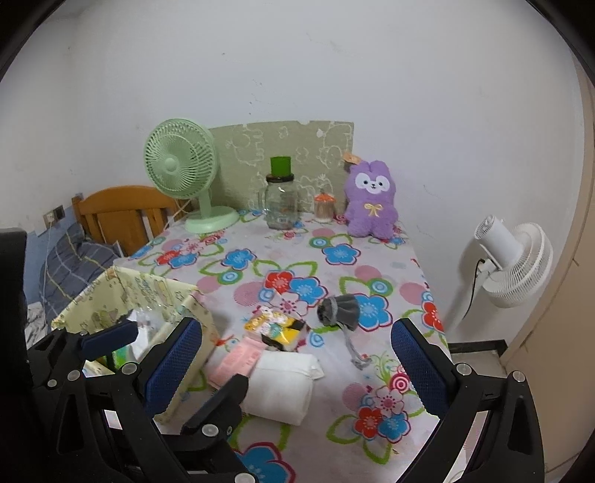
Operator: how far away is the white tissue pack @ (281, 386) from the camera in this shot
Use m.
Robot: 0.220 m
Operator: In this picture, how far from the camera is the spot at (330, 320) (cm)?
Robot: 30.5 cm
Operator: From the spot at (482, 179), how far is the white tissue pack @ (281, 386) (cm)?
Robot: 78.8 cm
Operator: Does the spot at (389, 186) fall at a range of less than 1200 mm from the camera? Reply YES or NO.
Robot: YES
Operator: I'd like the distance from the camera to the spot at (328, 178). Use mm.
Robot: 648 mm
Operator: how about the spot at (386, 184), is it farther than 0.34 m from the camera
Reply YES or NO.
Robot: YES
